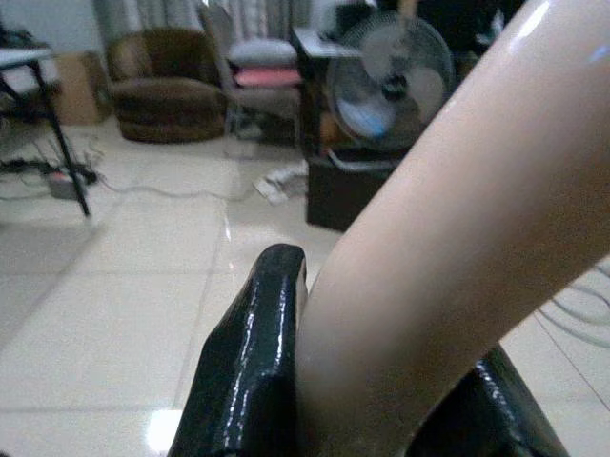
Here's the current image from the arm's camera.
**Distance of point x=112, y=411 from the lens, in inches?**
34.6

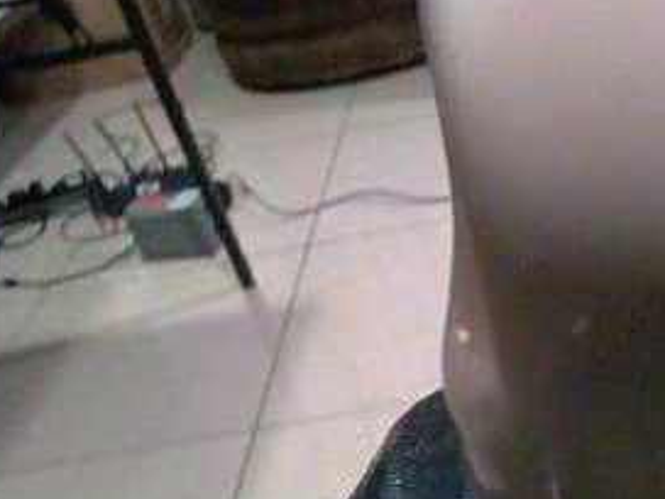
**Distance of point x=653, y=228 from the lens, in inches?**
2.1

